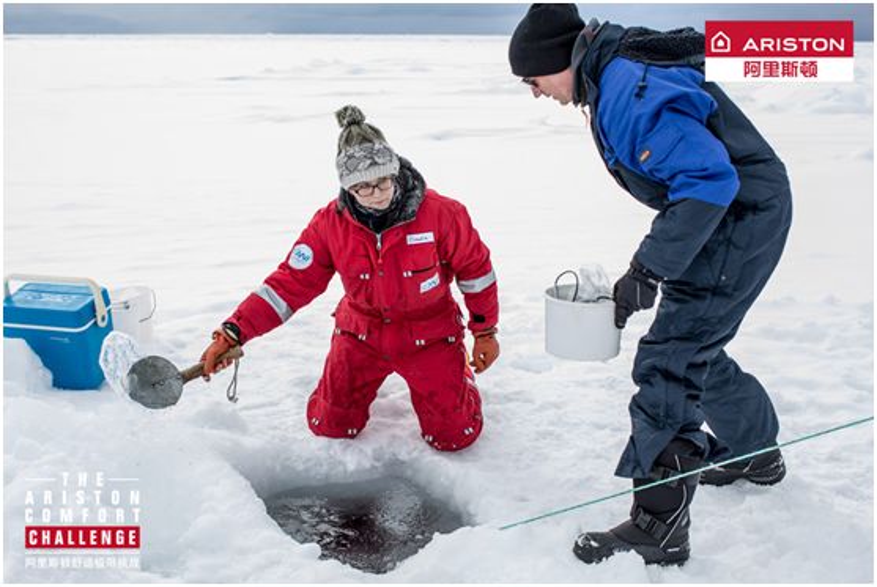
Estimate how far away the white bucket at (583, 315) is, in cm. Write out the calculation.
Endpoints: (583, 268), (583, 361)
Actual span ≈ 31.4 cm
Span in the image = 361 − 268 = 93 px
Focal length ≈ 860 px
Depth = focal length × actual span ÷ span in the image = 860 × 31.4 ÷ 93 = 290.4 cm
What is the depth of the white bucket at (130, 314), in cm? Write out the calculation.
Endpoints: (139, 285), (139, 343)
Actual span ≈ 25.7 cm
Span in the image = 343 − 285 = 58 px
Depth = focal length × actual span ÷ span in the image = 860 × 25.7 ÷ 58 = 381.1 cm
